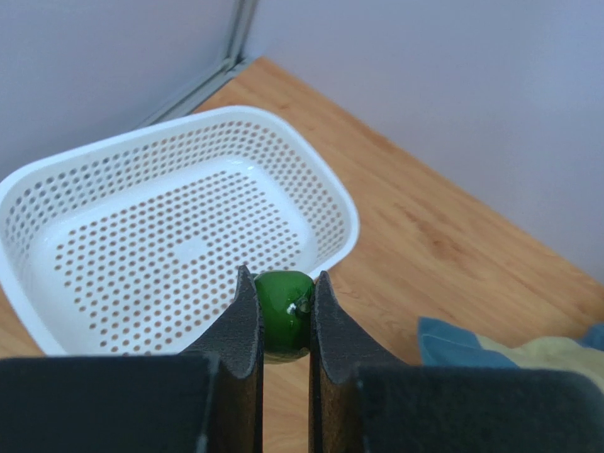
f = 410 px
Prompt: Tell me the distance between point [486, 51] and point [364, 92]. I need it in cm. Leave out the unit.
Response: 19.6

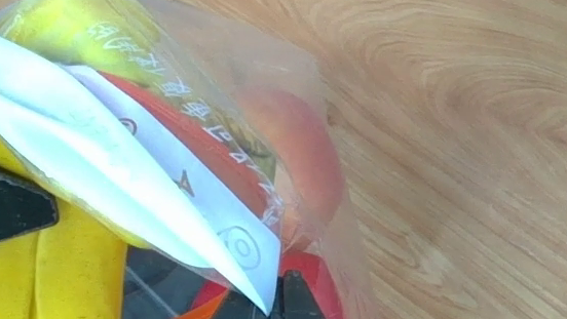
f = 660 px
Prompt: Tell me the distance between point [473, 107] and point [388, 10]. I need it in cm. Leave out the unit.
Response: 7.6

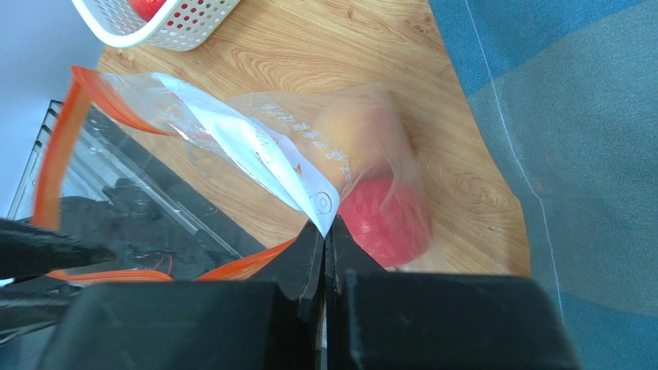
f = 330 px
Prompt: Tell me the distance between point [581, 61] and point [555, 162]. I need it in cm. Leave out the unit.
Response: 5.1

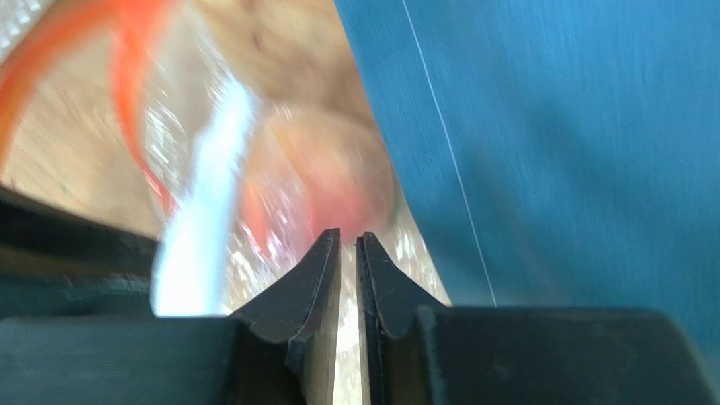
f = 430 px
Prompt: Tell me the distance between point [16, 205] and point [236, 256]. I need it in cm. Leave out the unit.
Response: 11.7

